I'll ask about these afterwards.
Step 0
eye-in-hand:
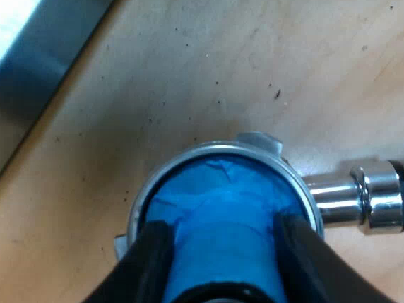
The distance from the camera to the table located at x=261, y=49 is 0.151 m.
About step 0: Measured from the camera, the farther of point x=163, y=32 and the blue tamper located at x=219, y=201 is point x=163, y=32.
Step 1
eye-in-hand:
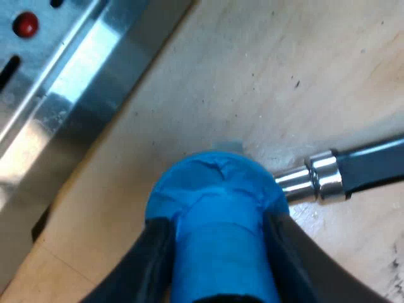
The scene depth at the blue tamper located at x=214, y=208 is 0.111 m.
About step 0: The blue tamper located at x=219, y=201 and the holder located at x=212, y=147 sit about 0.019 m from each other.
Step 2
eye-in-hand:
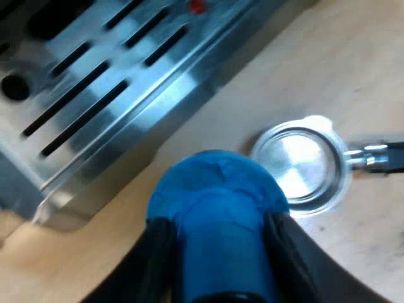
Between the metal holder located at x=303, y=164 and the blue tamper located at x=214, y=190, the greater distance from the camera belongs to the metal holder.
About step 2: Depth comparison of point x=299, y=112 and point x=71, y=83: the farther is point x=299, y=112.
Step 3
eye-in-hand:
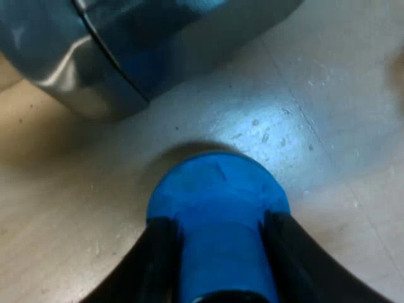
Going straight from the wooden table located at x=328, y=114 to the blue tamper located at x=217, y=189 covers 0.065 m.
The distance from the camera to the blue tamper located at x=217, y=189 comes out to 0.119 m.
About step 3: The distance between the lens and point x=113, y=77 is 0.102 m.
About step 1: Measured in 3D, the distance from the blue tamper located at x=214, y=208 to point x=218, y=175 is 0.016 m.
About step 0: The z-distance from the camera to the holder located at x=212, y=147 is 0.128 m.
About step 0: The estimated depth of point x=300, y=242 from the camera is 0.099 m.
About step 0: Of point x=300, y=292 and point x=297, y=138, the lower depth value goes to point x=300, y=292.
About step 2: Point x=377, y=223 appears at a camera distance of 0.270 m.
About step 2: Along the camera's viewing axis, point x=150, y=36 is 0.223 m out.
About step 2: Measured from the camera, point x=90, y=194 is 0.226 m away.
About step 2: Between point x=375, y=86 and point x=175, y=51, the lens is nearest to point x=175, y=51.
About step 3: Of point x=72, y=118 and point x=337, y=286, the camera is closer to point x=337, y=286.
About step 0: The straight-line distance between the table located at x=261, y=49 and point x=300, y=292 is 0.089 m.
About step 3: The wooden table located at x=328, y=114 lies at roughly 0.156 m from the camera.
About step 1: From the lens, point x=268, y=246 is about 0.110 m away.
